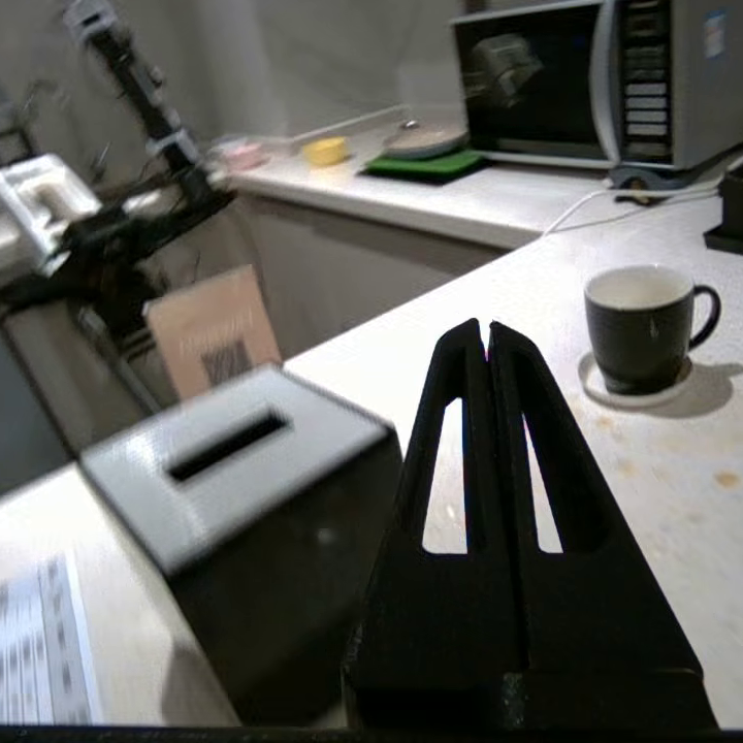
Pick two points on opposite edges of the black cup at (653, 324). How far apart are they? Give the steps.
Actual size ≈ 11.3 cm
Endpoints: (649, 266), (659, 391)
Apparent size = √((659 − 649)² + (391 − 266)²) = 125 px
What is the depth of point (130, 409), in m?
1.888
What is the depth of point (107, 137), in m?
2.136
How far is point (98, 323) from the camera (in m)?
1.440
